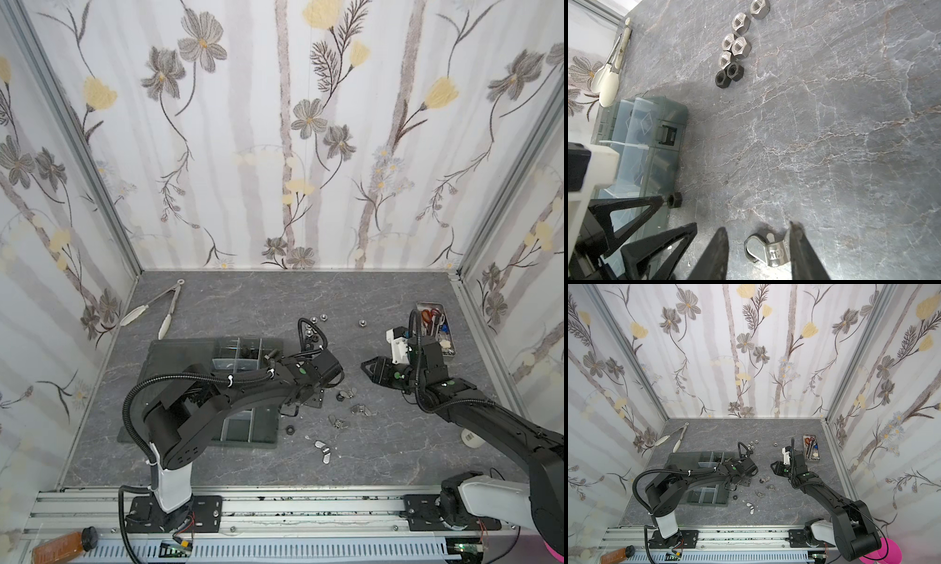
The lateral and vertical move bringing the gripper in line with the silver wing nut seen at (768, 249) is 1.1cm to the right and 8.2cm down.
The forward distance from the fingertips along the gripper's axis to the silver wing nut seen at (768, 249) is 4.7cm.
